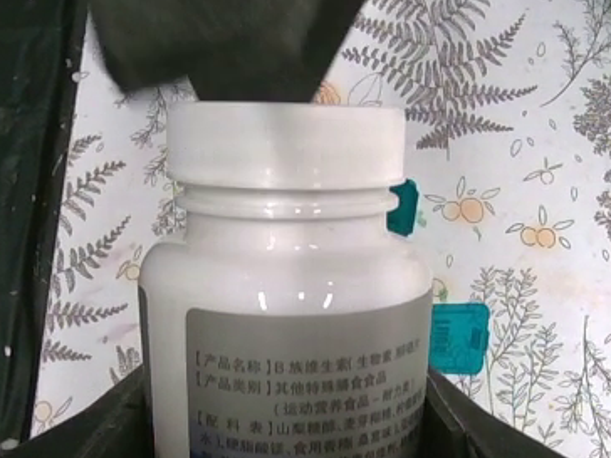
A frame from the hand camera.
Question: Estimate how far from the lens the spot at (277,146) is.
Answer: 94mm

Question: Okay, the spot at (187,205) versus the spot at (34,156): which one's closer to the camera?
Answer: The spot at (187,205)

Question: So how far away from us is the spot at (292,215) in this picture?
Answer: 96mm

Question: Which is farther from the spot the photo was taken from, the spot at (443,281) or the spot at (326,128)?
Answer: The spot at (443,281)

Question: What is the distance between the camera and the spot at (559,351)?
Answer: 291mm

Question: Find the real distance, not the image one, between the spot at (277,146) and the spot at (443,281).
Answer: 222mm

